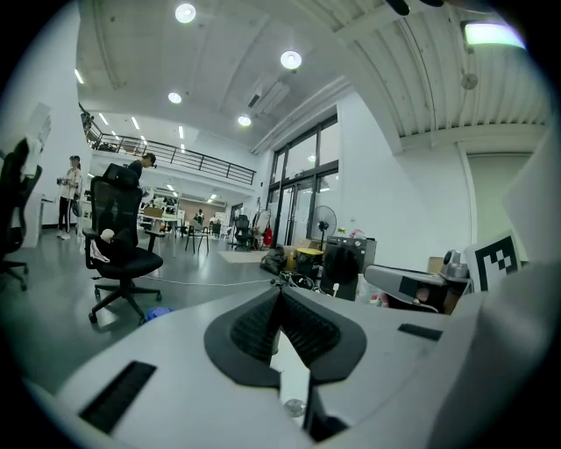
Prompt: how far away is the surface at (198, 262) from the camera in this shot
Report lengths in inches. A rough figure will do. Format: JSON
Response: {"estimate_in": 89}

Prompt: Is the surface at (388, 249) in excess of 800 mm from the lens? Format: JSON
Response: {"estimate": true}

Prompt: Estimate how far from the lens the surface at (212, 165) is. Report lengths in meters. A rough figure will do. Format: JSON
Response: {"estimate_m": 5.44}

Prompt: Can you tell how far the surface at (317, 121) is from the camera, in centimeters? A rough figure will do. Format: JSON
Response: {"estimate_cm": 383}

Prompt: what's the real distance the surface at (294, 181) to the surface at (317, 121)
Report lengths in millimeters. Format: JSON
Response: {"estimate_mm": 2261}

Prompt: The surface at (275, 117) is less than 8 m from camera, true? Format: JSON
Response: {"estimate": true}

